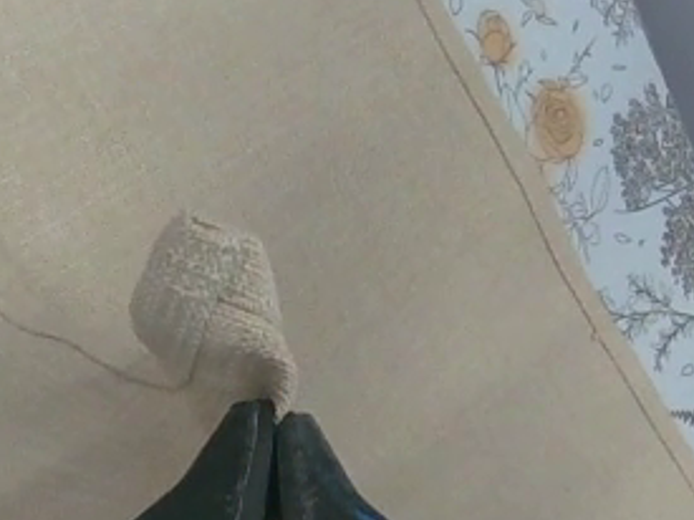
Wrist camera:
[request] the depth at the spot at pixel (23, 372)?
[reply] approximately 22.9 cm
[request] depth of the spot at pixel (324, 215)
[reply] approximately 29.4 cm
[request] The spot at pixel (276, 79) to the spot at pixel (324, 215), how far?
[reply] approximately 4.2 cm
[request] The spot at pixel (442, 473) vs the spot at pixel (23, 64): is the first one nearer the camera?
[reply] no
